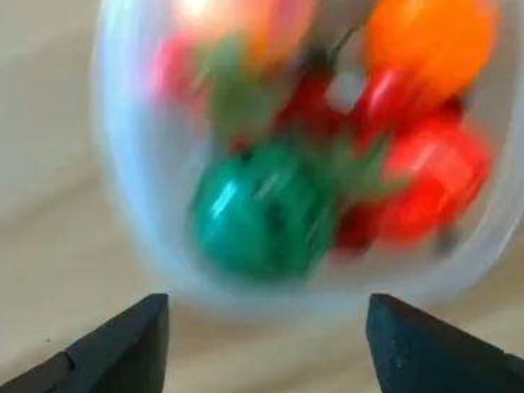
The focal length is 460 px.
Homework: in the wrist camera image, how far above or below the gripper axis is the watermelon ball at (265, 195)?
Jog 1.5 cm up.
wrist cam: the orange ball at (433, 20) above or below the jaws' center line, how far
Offset is 7.3 cm up.
How much more forward travel do the fingers need to be level with the watermelon ball at (265, 195)?
Looks like 5.8 cm.
